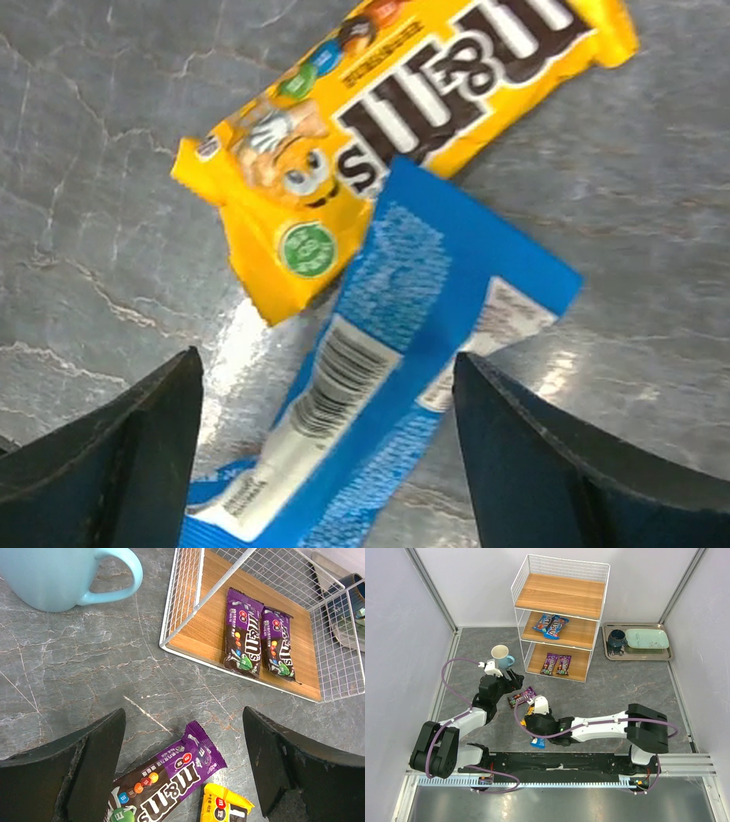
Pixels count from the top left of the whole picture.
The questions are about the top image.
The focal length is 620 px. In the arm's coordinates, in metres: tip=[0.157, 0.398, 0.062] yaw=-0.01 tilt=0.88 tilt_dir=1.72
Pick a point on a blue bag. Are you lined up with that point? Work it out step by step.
Blue bag: pixel (378, 400)
Where the gripper would land if it went straight down: (343, 357)
Error right in the image ≈ 0.009 m
Error up in the image ≈ -0.012 m
Image right, in the arm's axes = (cos(yaw), sin(yaw)) = (cos(-0.01), sin(-0.01)) = (1.000, -0.010)
Image up, in the arm's axes = (-sin(yaw), cos(yaw)) = (0.010, 1.000)
Move = error right · image right + error up · image up = 0.009 · (1.000, -0.010) + (-0.012) · (0.010, 1.000) = (0.009, -0.012) m
Goal = tip + move = (0.157, 0.398) + (0.009, -0.012) = (0.166, 0.386) m
Distance to move = √(0.009² + (-0.012)²) = 0.015 m
Lined up (within 0.02 m)? 0.015 < 0.02, so yes
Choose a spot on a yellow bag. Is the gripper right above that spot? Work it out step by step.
Yellow bag: pixel (410, 92)
Where the gripper would land if it went straight down: (343, 357)
Error right in the image ≈ 0.018 m
Error up in the image ≈ 0.073 m
Image right, in the arm's axes = (cos(yaw), sin(yaw)) = (cos(-0.01), sin(-0.01)) = (1.000, -0.010)
Image up, in the arm's axes = (-sin(yaw), cos(yaw)) = (0.010, 1.000)
Move = error right · image right + error up · image up = 0.018 · (1.000, -0.010) + 0.073 · (0.010, 1.000) = (0.019, 0.073) m
Goal = tip + move = (0.157, 0.398) + (0.019, 0.073) = (0.176, 0.471) m
Distance to move = √(0.019² + 0.073²) = 0.075 m
Lined up (within 0.02 m)? 0.075 ≥ 0.02, so no
